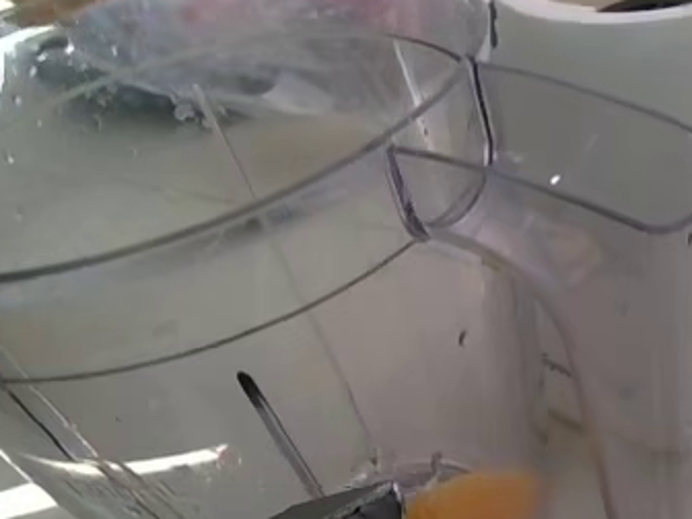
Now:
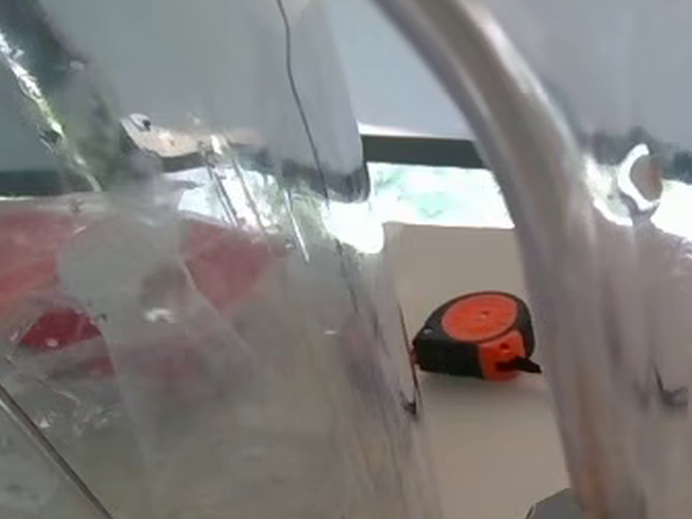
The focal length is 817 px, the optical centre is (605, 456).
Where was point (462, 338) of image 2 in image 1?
hidden
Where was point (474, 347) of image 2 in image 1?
hidden
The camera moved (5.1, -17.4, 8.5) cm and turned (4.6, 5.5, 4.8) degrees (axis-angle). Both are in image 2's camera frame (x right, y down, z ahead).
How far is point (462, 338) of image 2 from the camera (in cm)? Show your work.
Same point in image 1: hidden, so can't triangulate
Depth by eye ≈ 44.5 cm
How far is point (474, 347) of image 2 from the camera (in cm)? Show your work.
Same point in image 1: hidden, so can't triangulate
Depth by eye ≈ 44.5 cm
